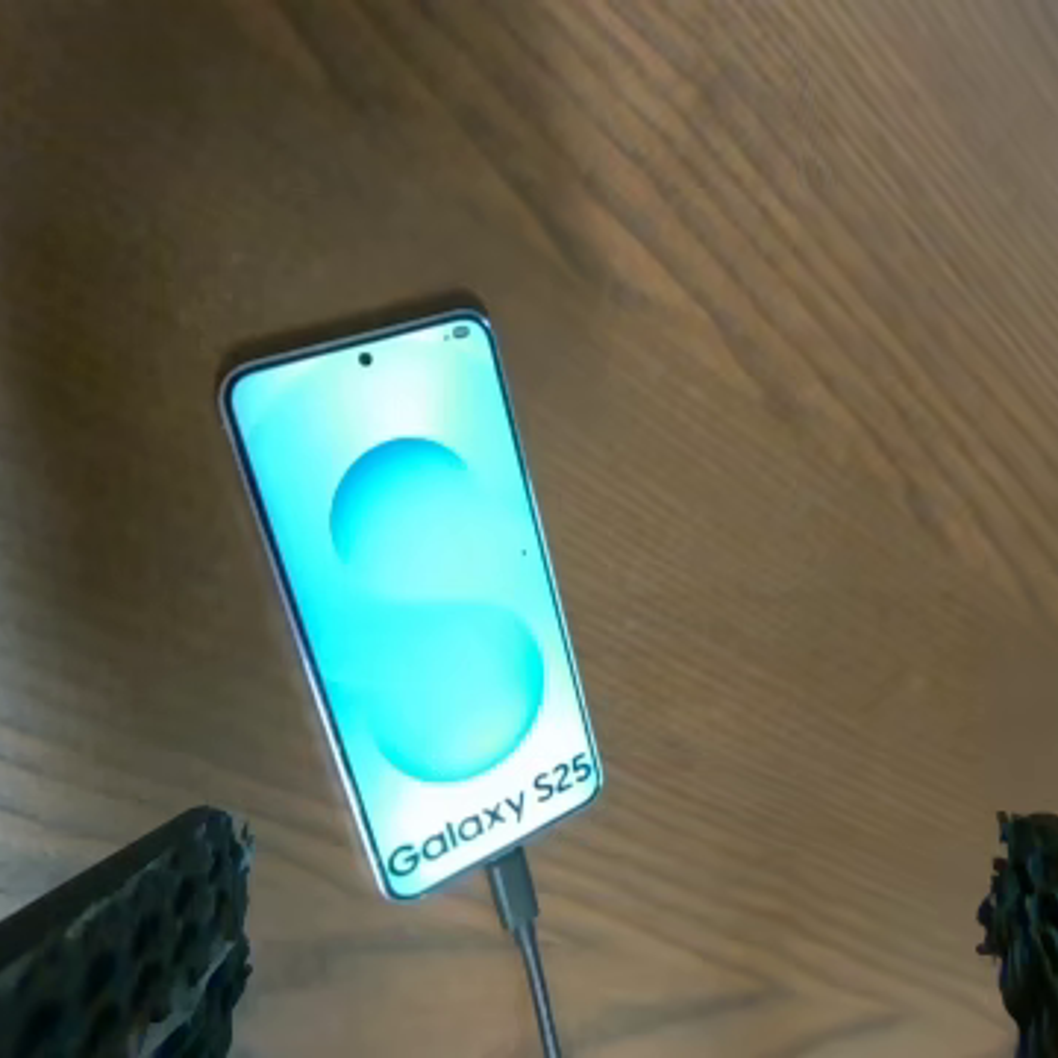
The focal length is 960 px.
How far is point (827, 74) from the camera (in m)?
0.310
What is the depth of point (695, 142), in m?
0.284
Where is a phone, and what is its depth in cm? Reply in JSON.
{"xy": [368, 412], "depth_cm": 22.9}
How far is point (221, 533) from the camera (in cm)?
22.1
